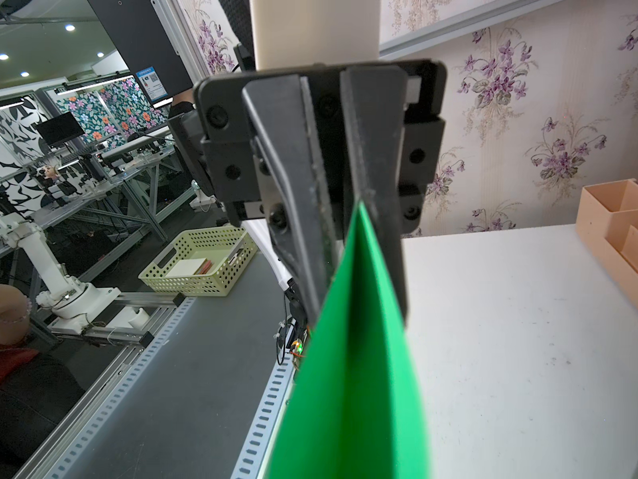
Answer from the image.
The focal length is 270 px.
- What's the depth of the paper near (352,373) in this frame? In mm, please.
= 52
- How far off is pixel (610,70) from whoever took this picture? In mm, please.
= 453
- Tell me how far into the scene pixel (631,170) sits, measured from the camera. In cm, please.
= 52.2
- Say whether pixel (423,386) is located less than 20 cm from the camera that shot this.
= No.
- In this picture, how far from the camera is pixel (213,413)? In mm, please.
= 466
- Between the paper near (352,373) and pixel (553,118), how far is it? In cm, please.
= 67.2
